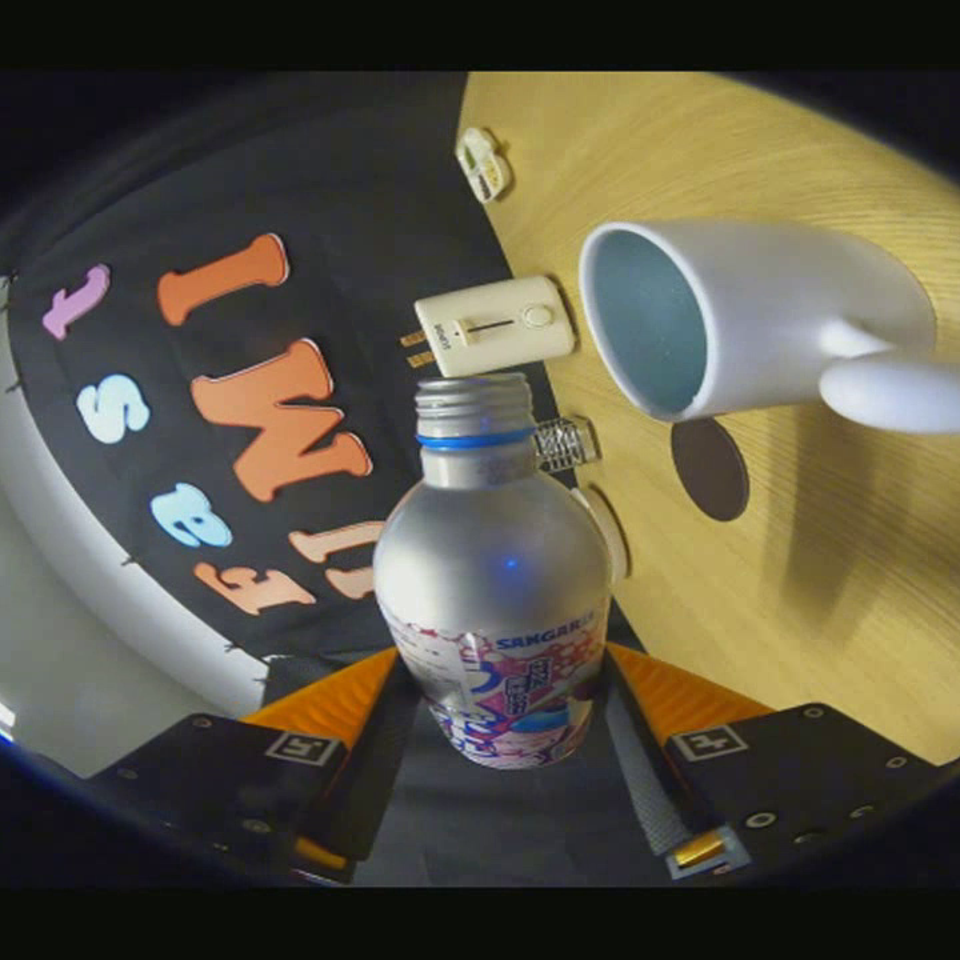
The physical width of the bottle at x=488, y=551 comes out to 6.0 centimeters.
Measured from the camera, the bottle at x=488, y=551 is 9.6 centimeters away.
